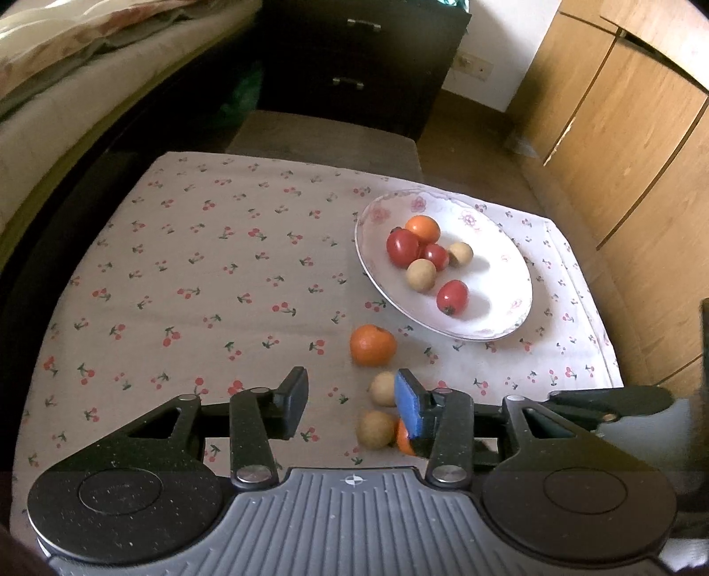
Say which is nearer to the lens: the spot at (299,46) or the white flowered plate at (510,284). the white flowered plate at (510,284)
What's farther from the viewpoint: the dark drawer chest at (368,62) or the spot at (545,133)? the spot at (545,133)
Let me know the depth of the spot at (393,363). 10.4 inches
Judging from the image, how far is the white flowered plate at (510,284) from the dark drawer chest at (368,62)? 32.7 inches
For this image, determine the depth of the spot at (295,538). 1.7 inches
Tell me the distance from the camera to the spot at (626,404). 5.2 inches
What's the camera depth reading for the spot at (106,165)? 10.3 inches
